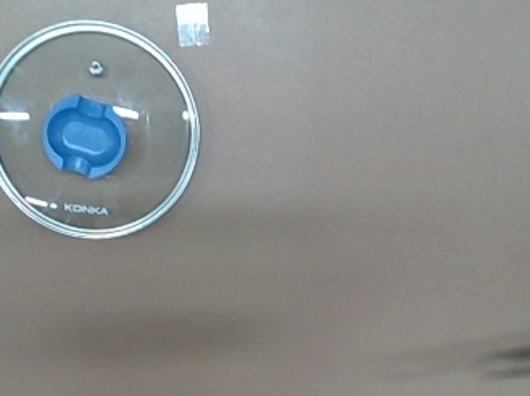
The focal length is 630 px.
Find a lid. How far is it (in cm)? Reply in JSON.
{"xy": [91, 121], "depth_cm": 46.5}
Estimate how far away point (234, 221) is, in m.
0.533
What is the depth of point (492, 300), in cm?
57.1
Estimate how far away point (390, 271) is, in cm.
55.6
